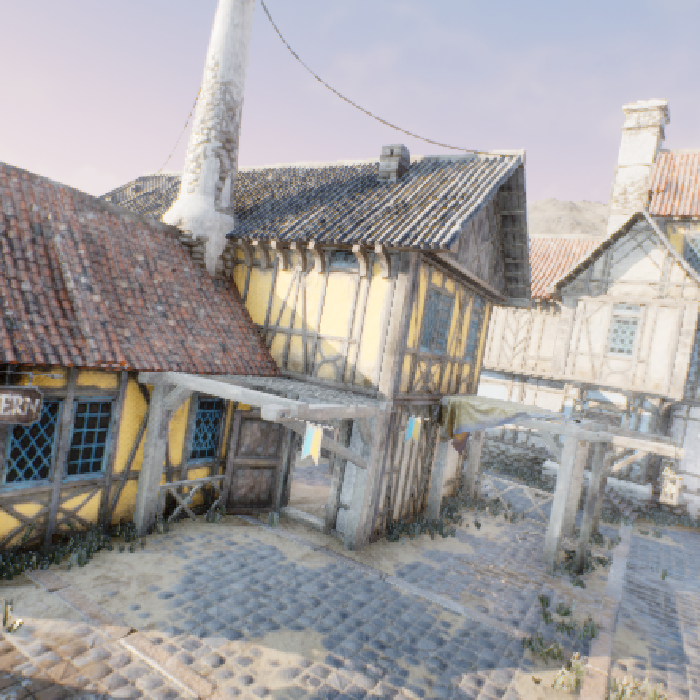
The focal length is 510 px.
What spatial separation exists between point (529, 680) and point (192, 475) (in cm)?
671

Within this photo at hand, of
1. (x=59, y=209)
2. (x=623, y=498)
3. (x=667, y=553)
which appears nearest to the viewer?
(x=59, y=209)

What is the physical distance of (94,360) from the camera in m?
7.41

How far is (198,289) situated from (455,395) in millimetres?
6780

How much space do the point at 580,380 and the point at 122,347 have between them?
15.2m

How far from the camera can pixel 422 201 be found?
35.1 feet

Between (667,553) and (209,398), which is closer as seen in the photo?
(209,398)

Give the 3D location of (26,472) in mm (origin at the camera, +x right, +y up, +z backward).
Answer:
(-4656, -1772, -7221)

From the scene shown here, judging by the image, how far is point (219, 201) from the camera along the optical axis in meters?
11.6

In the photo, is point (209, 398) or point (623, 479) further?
point (623, 479)

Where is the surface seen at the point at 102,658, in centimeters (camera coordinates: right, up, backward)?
(-275, -342, -551)

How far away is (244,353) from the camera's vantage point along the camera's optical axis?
1061 cm

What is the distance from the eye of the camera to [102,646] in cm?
569

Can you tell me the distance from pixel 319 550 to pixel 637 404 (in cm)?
1281

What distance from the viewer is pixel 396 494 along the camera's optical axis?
432 inches

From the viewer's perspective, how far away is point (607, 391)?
57.4 ft

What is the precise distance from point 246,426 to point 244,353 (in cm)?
152

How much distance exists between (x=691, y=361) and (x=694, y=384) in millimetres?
1113

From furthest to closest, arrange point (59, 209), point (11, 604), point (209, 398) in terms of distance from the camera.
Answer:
point (209, 398), point (59, 209), point (11, 604)

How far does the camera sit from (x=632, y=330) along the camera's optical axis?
17.1 m

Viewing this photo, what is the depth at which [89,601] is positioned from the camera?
257 inches

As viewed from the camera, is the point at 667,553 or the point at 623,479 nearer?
the point at 667,553

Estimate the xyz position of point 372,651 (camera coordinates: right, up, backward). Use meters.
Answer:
(0.30, -3.93, -6.49)
